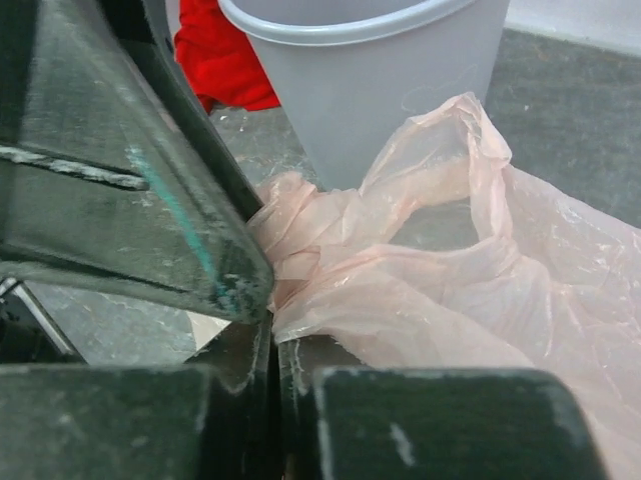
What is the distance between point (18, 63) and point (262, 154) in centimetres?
53.2

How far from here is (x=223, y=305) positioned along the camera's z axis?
0.091 metres

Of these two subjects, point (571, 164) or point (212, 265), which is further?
point (571, 164)

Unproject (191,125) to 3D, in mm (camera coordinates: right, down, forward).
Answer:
(-37, -33, 122)

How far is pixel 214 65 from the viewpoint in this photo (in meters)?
0.660

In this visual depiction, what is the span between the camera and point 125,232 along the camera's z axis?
0.288 ft

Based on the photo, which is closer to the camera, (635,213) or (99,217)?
(99,217)

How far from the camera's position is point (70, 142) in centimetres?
8.5

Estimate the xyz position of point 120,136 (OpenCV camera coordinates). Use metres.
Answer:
(-0.041, -0.021, 0.085)

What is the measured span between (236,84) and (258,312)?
2.040ft

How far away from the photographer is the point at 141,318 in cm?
51.9

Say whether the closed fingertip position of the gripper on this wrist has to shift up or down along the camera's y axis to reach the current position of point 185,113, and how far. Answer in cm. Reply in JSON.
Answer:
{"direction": "up", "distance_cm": 5.4}

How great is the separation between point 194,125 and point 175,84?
0.042 ft

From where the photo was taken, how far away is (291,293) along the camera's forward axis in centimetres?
12.2

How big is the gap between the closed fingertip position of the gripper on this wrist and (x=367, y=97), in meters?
0.231

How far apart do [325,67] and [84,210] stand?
0.255 meters

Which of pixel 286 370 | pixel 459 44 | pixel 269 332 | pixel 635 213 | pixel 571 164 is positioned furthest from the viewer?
pixel 571 164

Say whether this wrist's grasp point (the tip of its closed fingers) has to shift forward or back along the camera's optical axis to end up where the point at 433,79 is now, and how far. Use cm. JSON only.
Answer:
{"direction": "forward", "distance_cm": 18.6}

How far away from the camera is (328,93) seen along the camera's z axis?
33.7 centimetres

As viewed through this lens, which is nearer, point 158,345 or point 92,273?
point 92,273

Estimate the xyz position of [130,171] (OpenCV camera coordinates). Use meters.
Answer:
(-0.039, -0.014, 0.086)

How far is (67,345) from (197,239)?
54.4cm

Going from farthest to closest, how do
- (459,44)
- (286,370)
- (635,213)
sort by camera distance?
(635,213) > (459,44) > (286,370)

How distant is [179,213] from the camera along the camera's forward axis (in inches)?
3.43

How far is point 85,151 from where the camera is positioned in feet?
0.280

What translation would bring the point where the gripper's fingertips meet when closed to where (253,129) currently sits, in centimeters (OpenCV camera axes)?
(-8.4, -18.2, 48.8)

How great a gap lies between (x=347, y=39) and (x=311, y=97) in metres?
0.072
